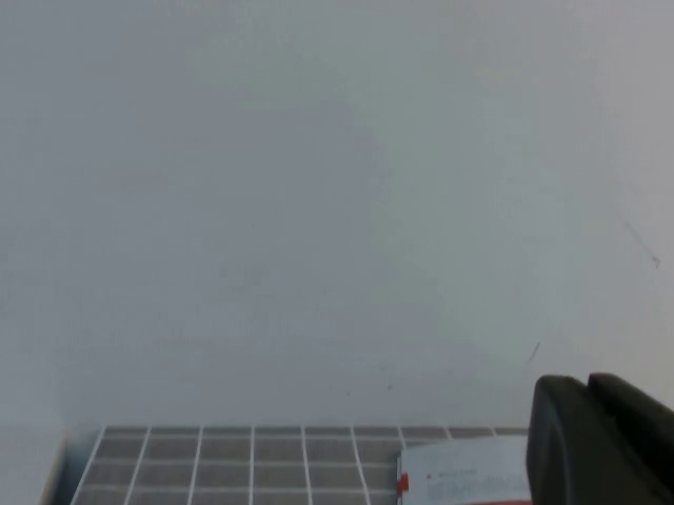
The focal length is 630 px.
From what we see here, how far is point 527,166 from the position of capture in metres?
0.563

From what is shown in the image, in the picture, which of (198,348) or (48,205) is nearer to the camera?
(48,205)

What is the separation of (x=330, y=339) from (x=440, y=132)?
212mm

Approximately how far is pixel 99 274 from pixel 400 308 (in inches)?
10.52

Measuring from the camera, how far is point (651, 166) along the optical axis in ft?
1.913

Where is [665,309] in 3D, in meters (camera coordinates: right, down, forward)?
(0.329, 0.049, 0.637)

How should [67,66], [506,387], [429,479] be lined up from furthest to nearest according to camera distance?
[506,387] > [429,479] > [67,66]

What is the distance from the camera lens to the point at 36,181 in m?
0.505

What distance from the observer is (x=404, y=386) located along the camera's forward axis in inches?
24.57

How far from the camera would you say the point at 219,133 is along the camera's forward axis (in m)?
0.510

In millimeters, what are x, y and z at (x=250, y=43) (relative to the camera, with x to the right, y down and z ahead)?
(-63, -167, 489)

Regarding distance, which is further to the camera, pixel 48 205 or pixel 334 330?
pixel 334 330

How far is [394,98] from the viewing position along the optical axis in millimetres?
521

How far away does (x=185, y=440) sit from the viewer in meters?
0.588

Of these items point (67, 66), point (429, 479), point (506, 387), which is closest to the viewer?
point (67, 66)

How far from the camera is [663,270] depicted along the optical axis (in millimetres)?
622

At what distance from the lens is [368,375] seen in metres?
0.613

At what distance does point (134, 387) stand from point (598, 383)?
21.04 inches

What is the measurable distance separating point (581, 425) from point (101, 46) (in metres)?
0.474

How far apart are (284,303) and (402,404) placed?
0.538 feet

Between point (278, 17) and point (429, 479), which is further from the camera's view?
point (429, 479)

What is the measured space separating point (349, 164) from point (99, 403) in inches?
12.32

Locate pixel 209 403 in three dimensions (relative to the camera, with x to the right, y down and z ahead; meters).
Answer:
(-0.116, 0.134, 0.599)
